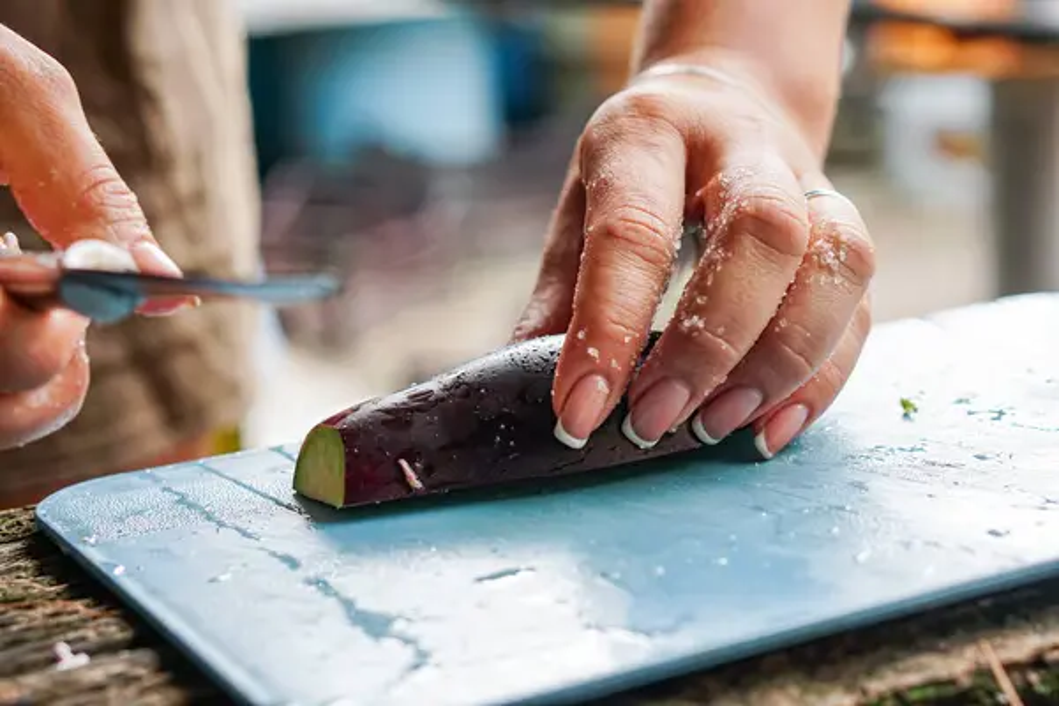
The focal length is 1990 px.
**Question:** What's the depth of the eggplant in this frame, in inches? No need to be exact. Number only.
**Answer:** 23

